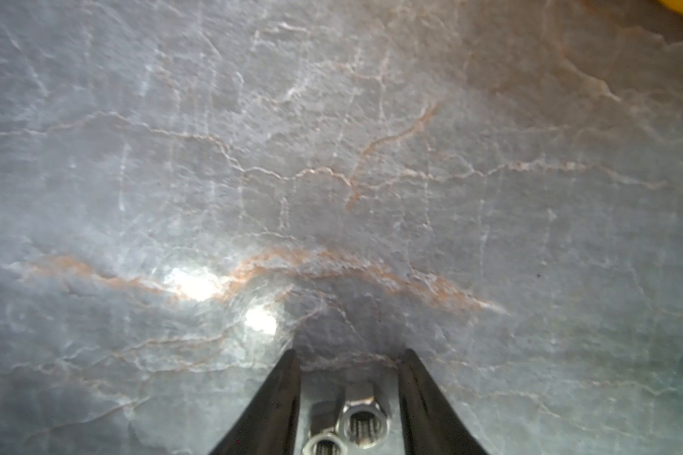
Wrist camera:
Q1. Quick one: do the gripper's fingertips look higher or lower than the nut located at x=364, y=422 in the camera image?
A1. higher

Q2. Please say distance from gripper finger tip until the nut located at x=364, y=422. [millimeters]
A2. 19mm

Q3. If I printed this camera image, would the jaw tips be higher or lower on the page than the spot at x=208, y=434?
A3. higher

